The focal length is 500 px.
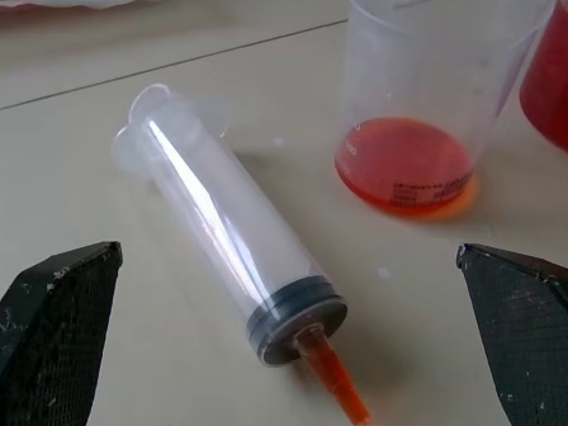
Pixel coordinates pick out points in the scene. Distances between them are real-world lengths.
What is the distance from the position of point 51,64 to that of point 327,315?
23.0cm

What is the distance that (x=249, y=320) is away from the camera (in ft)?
0.53

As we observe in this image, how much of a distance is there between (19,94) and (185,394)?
20.1 cm

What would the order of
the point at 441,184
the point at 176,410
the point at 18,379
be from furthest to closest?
1. the point at 441,184
2. the point at 176,410
3. the point at 18,379

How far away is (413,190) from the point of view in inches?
8.44

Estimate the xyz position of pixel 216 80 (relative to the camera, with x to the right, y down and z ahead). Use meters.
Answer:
(-0.038, -0.074, 0.280)

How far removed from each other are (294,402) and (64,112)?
7.55 inches

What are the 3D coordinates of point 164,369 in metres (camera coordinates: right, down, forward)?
(-0.039, 0.052, 0.162)

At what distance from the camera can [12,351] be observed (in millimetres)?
59

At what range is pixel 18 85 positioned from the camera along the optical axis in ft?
0.89

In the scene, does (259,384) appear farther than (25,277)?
Yes

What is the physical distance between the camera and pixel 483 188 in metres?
0.23

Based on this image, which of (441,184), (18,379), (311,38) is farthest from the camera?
(311,38)

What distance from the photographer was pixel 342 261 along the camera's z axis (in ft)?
0.65

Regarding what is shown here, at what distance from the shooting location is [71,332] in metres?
0.07

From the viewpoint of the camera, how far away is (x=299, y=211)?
0.22 meters

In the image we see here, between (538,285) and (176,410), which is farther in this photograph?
(176,410)

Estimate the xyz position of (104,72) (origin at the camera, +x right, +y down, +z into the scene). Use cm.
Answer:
(-10.3, -8.1, 28.1)

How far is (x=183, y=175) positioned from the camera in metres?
0.20

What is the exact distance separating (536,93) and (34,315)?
0.26 m

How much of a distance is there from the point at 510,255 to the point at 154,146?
0.533ft

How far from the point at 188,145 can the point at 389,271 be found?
0.10 metres

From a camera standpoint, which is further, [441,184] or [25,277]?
[441,184]
